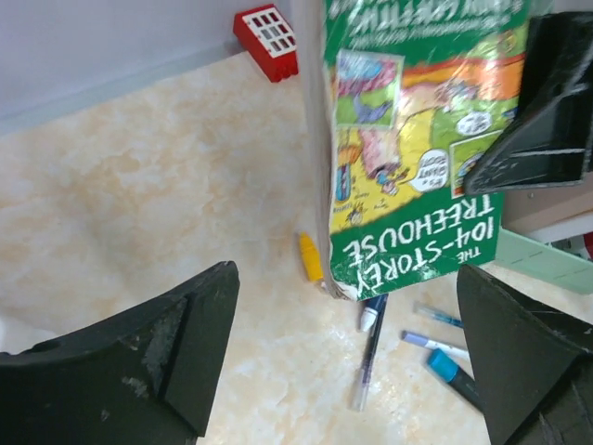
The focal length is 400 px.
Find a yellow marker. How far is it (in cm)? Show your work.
Pixel: (309, 253)
Endpoints: (305, 233), (315, 281)
Span in pixels = √((315 - 305)² + (281 - 233)²) = 49 px
True span ≈ 6.0 cm
Distance from the camera = focal length · true span / span in pixels = 400 · 6.0 / 49 = 49.0 cm
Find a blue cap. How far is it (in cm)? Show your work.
Pixel: (443, 364)
Endpoints: (430, 354), (454, 375)
Span in pixels = √((454 - 430)² + (375 - 354)²) = 32 px
True span ≈ 3.9 cm
Distance from the camera = focal length · true span / span in pixels = 400 · 3.9 / 32 = 48.8 cm
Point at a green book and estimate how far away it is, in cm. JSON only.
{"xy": [423, 56], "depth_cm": 21.2}
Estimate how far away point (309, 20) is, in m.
0.198
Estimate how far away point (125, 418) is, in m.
0.075
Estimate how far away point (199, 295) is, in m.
0.111
